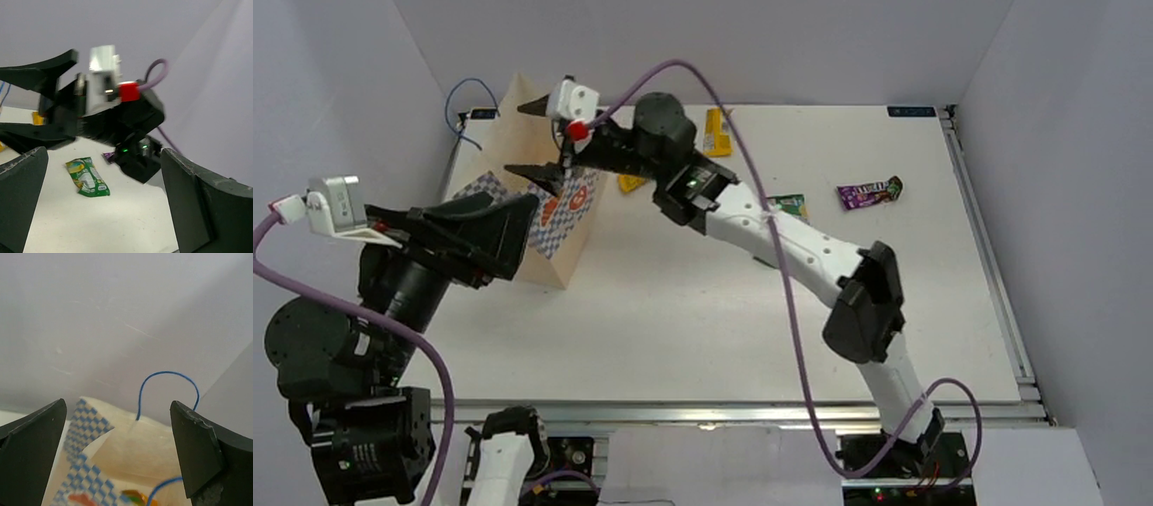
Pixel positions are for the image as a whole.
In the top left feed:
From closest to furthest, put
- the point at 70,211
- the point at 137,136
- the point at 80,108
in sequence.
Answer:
1. the point at 80,108
2. the point at 137,136
3. the point at 70,211

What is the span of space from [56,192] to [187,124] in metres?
0.654

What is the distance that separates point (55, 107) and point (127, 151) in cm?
12.4

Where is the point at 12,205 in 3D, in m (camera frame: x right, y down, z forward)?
(-0.055, 0.038, 0.095)

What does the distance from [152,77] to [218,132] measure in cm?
41.5

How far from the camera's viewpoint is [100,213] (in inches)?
27.63

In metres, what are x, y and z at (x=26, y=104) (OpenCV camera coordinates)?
(-0.428, -0.096, 0.851)

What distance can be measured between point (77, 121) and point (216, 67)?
2.776 ft

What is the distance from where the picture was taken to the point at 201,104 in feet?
3.123

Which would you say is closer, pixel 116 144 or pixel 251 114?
pixel 116 144

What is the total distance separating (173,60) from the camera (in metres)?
1.062

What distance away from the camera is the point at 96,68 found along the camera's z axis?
209mm

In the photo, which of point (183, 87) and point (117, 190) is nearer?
point (117, 190)

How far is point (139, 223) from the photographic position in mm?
766

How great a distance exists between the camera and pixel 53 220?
1.948 ft

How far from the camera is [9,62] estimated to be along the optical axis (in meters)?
0.698

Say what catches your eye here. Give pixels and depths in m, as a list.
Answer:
- flat green snack bag [85, 177]: 0.726 m

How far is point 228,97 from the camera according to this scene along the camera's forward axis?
34.20 inches
